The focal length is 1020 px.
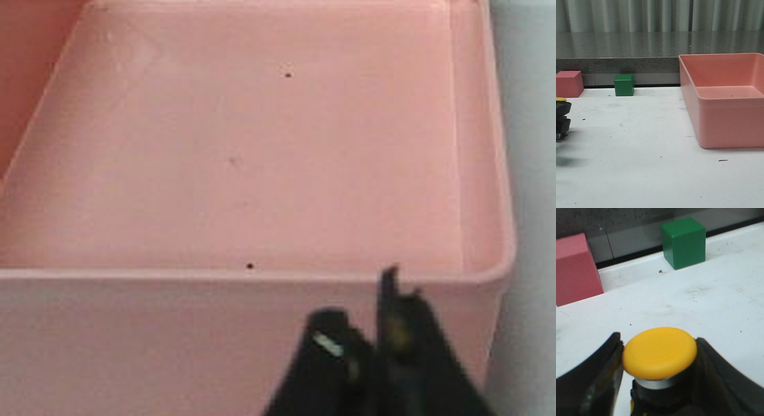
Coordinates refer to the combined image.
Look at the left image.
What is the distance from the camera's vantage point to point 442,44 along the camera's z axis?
0.556m

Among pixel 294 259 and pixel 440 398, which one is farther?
pixel 294 259

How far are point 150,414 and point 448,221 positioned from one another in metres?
0.161

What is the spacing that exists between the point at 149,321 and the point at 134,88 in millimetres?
240

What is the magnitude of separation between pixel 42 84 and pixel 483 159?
27.5cm

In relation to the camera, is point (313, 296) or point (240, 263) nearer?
point (313, 296)

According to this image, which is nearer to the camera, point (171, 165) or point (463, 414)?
point (463, 414)

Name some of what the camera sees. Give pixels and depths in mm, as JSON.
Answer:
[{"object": "pink bin", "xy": [142, 327], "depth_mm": 335}]

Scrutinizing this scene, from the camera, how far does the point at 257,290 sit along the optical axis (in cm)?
31.5

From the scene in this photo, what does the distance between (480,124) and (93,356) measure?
162mm

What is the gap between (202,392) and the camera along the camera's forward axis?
362mm

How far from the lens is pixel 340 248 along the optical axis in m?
0.453

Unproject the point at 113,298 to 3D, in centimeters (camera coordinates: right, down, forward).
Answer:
(-5.0, 2.7, 32.5)

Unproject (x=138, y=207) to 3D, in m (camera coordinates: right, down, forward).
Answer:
(-0.064, -0.001, 0.483)

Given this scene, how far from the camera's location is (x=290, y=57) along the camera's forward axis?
55.9 centimetres

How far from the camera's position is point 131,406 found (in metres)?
0.372

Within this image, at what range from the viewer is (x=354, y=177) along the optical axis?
48.5cm

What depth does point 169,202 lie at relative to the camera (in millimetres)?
482
